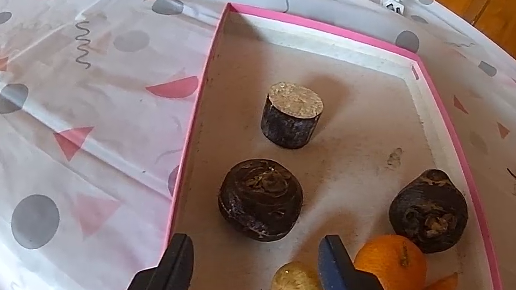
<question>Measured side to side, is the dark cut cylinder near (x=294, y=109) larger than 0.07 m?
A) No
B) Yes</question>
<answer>A</answer>
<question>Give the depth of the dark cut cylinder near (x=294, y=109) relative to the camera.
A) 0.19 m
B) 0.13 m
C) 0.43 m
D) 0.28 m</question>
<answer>A</answer>
